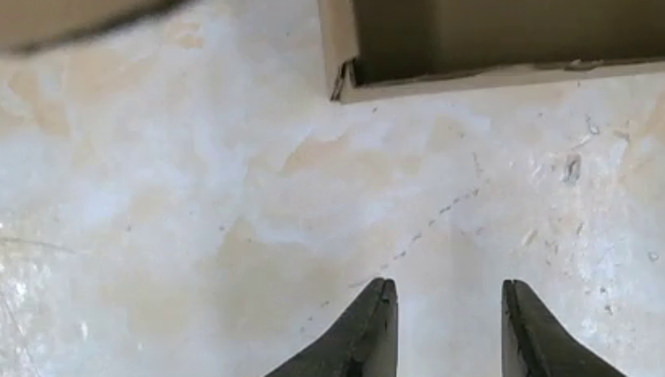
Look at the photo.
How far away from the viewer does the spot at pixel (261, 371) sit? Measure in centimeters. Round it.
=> 21 cm.
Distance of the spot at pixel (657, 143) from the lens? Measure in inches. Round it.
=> 8 in.
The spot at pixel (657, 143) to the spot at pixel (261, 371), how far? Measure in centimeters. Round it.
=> 14 cm.
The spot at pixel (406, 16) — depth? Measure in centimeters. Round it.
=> 21 cm.
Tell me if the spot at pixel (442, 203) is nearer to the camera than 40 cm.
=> Yes.
